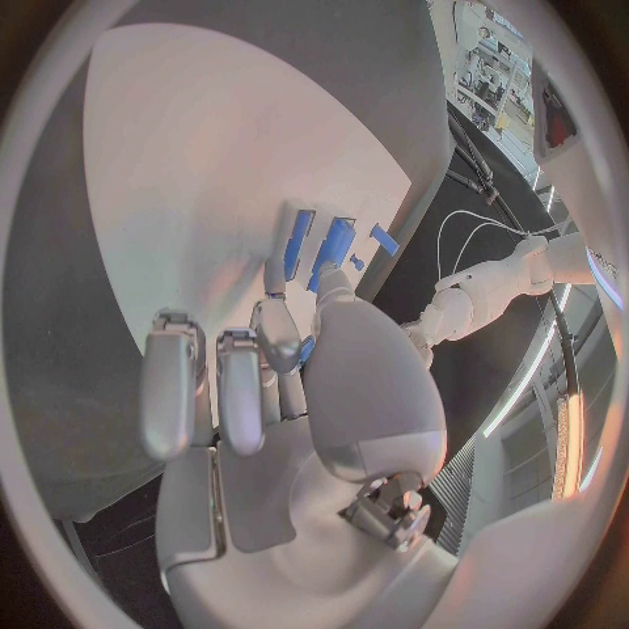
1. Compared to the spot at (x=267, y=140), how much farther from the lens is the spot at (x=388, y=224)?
21.9 cm
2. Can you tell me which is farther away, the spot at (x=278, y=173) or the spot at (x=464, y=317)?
The spot at (x=464, y=317)
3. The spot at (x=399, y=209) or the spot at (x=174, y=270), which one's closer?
The spot at (x=174, y=270)
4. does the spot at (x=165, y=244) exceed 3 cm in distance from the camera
Yes
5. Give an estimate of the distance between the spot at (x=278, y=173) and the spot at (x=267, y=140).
1.9 cm
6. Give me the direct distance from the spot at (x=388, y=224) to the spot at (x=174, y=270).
33.2 cm
